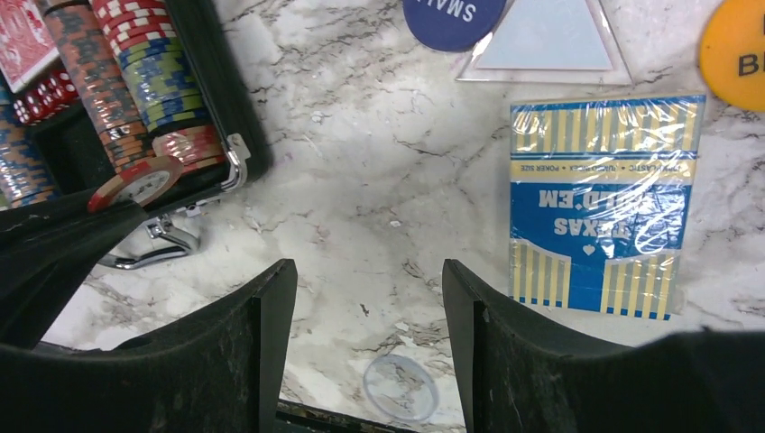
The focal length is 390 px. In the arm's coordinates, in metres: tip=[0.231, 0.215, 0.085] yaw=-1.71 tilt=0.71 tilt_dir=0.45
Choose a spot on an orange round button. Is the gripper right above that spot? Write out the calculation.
Orange round button: pixel (732, 56)
Spot straight below the gripper: (432, 217)
Gap right in the picture ≈ 0.113 m
Gap up in the picture ≈ 0.075 m
Picture right, in the arm's axes = (cos(yaw), sin(yaw)) = (cos(-1.71), sin(-1.71)) = (-0.139, -0.990)
Picture up, in the arm's axes = (-sin(yaw), cos(yaw)) = (0.990, -0.139)
Move = gap right * picture right + gap up * picture up = 0.113 * (-0.139, -0.990) + 0.075 * (0.990, -0.139) = (0.059, -0.122) m
New position = tip + move = (0.231, 0.215) + (0.059, -0.122) = (0.290, 0.093) m
Length of the move = sqrt(0.059^2 + (-0.122)^2) = 0.136 m
Lined up (within 0.02 m)? 0.136 >= 0.02, so no
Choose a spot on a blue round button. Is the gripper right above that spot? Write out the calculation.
Blue round button: pixel (450, 23)
Spot straight below the gripper: (432, 217)
Gap right in the picture ≈ 0.010 m
Gap up in the picture ≈ 0.093 m
Picture right, in the arm's axes = (cos(yaw), sin(yaw)) = (cos(-1.71), sin(-1.71)) = (-0.139, -0.990)
Picture up, in the arm's axes = (-sin(yaw), cos(yaw)) = (0.990, -0.139)
Move = gap right * picture right + gap up * picture up = 0.010 * (-0.139, -0.990) + 0.093 * (0.990, -0.139) = (0.091, -0.023) m
New position = tip + move = (0.231, 0.215) + (0.091, -0.023) = (0.322, 0.192) m
Length of the move = sqrt(0.091^2 + (-0.023)^2) = 0.094 m
Lined up (within 0.02 m)? 0.094 >= 0.02, so no
